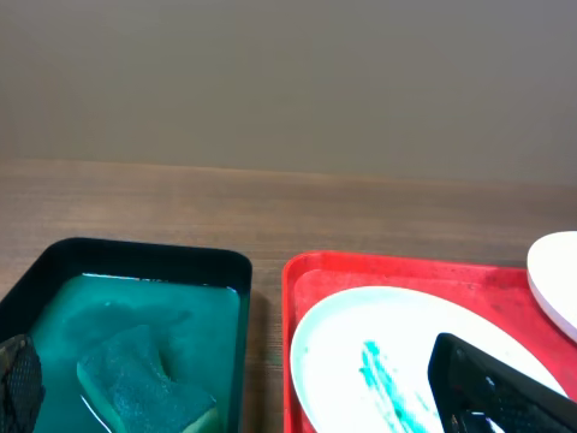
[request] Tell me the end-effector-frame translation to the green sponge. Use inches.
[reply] 2.2in left, 5.2in down and 3.6in forward in the gripper frame.
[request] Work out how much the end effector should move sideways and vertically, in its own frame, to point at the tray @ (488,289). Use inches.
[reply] In the gripper's own frame, pointing the fingers straight at the tray @ (488,289) calls for a shift of 9.8in right and 6.3in down.
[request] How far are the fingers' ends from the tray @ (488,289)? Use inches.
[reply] 15.1in from the fingertips.
